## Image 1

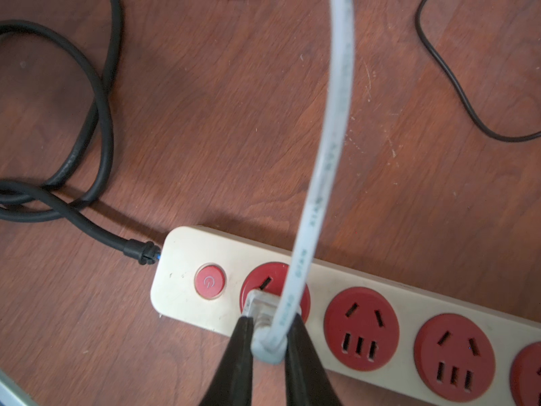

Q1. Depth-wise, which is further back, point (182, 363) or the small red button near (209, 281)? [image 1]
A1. point (182, 363)

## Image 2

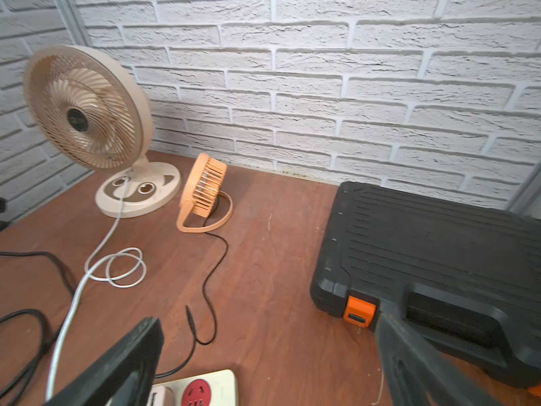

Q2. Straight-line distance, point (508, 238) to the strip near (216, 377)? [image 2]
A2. about 50.4 centimetres

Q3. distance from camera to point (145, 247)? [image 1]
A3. about 12.8 centimetres

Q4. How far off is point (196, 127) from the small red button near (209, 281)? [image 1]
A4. about 9.4 centimetres

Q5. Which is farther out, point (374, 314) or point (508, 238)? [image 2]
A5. point (508, 238)

